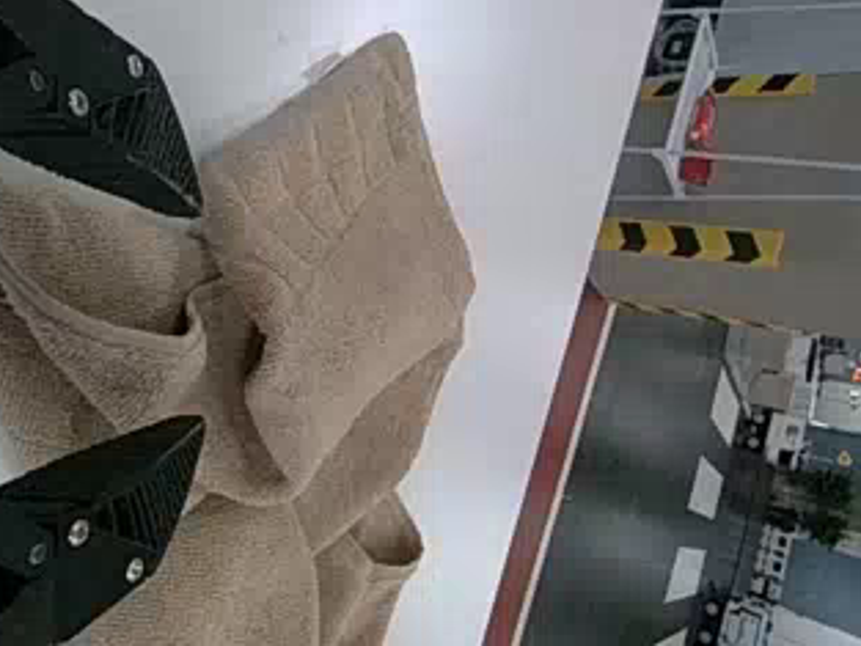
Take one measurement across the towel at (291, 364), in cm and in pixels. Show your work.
Physical size ≈ 25.8 cm
Opposite edges: (13, 443), (460, 317)
Size in pixels = √((460 - 13)² + (443 - 317)²) = 464 px
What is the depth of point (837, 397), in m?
11.755
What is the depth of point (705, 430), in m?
6.023
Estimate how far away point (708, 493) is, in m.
6.751
